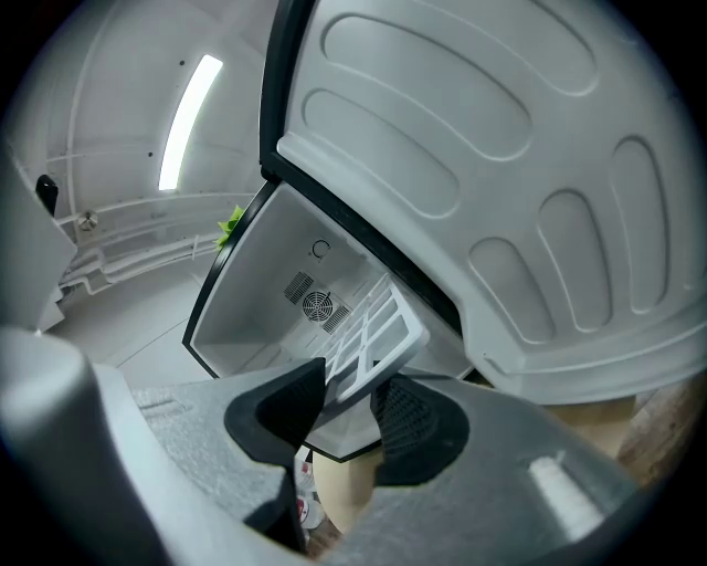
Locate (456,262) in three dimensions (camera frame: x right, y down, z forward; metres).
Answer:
(0.081, -0.015, 0.117)

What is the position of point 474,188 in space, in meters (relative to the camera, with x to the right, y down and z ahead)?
(0.072, -0.055, 0.078)

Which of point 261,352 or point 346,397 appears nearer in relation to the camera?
point 346,397

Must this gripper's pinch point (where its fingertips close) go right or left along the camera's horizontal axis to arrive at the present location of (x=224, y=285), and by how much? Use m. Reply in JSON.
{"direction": "left", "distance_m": 0.214}

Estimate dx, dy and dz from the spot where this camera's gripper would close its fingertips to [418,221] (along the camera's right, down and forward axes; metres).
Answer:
(0.053, -0.095, 0.003)

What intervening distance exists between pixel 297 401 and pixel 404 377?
0.189ft

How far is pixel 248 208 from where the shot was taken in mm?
208

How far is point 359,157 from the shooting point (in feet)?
0.345

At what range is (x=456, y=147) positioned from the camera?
70mm

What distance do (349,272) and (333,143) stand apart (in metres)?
0.292

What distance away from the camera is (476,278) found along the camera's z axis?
11.4 cm

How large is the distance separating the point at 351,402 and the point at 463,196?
0.475 ft

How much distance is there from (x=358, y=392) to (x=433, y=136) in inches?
6.11

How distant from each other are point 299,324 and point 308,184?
0.340 m

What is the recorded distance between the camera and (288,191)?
20.6 cm

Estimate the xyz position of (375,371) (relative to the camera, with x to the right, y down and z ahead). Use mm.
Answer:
(12, 49, 83)

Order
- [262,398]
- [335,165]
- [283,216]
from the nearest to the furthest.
[262,398] → [335,165] → [283,216]

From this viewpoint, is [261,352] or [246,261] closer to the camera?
[246,261]

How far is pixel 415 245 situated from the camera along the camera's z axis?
0.382ft

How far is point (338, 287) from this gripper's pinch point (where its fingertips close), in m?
0.286

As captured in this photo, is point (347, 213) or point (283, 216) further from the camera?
point (283, 216)

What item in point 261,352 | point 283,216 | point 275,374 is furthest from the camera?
point 261,352

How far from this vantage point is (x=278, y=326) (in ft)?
1.359

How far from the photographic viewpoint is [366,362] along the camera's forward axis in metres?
0.096

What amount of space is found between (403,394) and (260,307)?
445mm

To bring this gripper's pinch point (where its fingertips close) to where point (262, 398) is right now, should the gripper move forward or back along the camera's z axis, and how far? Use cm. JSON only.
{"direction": "back", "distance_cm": 5.5}

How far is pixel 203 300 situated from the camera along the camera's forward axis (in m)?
0.236
